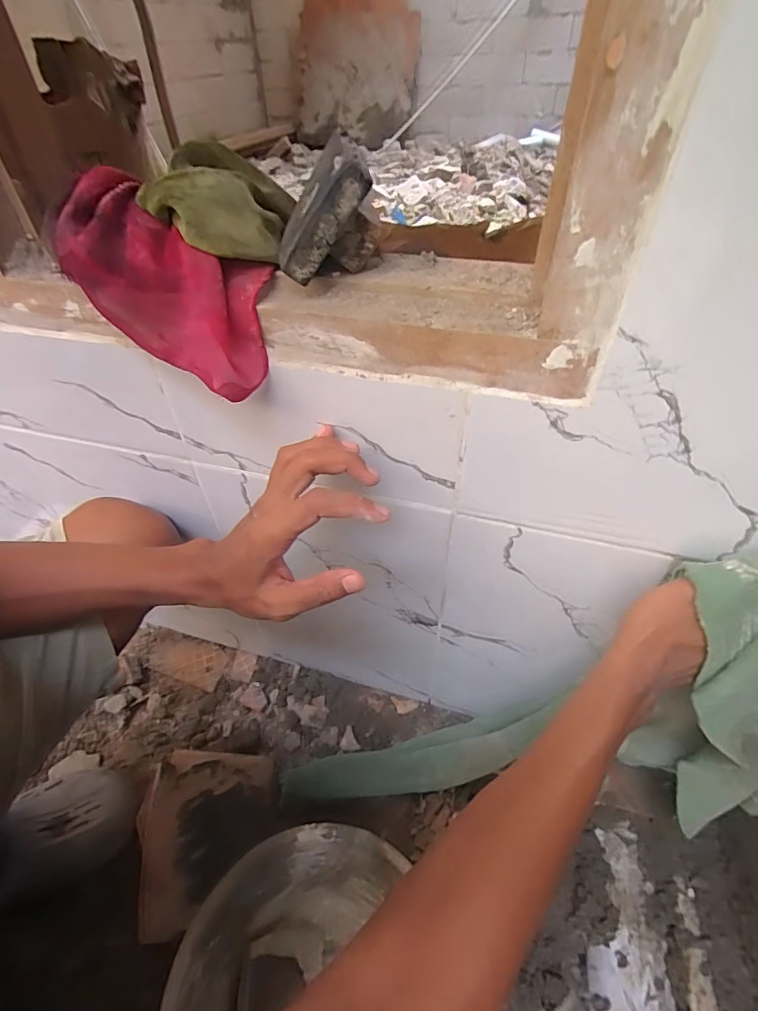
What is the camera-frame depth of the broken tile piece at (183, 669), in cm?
75.1
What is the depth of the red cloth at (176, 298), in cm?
33.9
